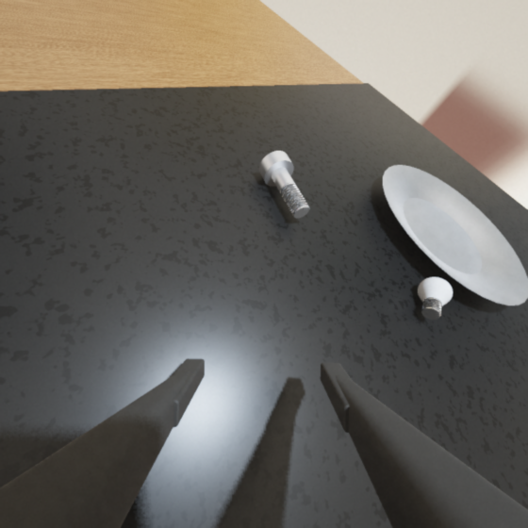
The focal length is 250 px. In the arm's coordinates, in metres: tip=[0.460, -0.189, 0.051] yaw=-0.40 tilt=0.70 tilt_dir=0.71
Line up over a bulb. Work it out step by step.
Bulb: pixel (434, 296)
Spot straight below the gripper: (249, 376)
Gap right in the picture ≈ 0.158 m
Gap up in the picture ≈ 0.075 m
Picture right, in the arm's axes = (cos(yaw), sin(yaw)) = (cos(-0.40), sin(-0.40)) = (0.921, -0.389)
Picture up, in the arm's axes = (-sin(yaw), cos(yaw)) = (0.389, 0.921)
Move = gap right × picture right + gap up × picture up = 0.158 × (0.921, -0.389) + 0.075 × (0.389, 0.921) = (0.175, 0.008) m
Target = tip + move = (0.460, -0.189) + (0.175, 0.008) = (0.635, -0.181) m
Distance to move = √(0.175² + 0.008²) = 0.175 m
Lined up to begin with (within 0.02 m)? 0.175 ≥ 0.02, so no
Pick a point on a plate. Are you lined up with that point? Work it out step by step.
Plate: pixel (455, 235)
Spot straight below the gripper: (249, 376)
Gap right in the picture ≈ 0.279 m
Gap up in the picture ≈ 0.200 m
Picture right, in the arm's axes = (cos(yaw), sin(yaw)) = (cos(-0.40), sin(-0.40)) = (0.921, -0.389)
Picture up, in the arm's axes = (-sin(yaw), cos(yaw)) = (0.389, 0.921)
Move = gap right × picture right + gap up × picture up = 0.279 × (0.921, -0.389) + 0.200 × (0.389, 0.921) = (0.335, 0.076) m
Target = tip + move = (0.460, -0.189) + (0.335, 0.076) = (0.795, -0.113) m
Distance to move = √(0.335² + 0.076²) = 0.344 m
Lined up (within 0.02 m)? 0.344 ≥ 0.02, so no
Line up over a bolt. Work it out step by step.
Bolt: pixel (279, 174)
Spot straight below the gripper: (249, 376)
Gap right in the picture ≈ 0.011 m
Gap up in the picture ≈ 0.166 m
Picture right, in the arm's axes = (cos(yaw), sin(yaw)) = (cos(-0.40), sin(-0.40)) = (0.921, -0.389)
Picture up, in the arm's axes = (-sin(yaw), cos(yaw)) = (0.389, 0.921)
Move = gap right × picture right + gap up × picture up = 0.011 × (0.921, -0.389) + 0.166 × (0.389, 0.921) = (0.075, 0.149) m
Target = tip + move = (0.460, -0.189) + (0.075, 0.149) = (0.535, -0.040) m
Distance to move = √(0.075² + 0.149²) = 0.167 m
Lined up to begin with (within 0.02 m)? 0.167 ≥ 0.02, so no
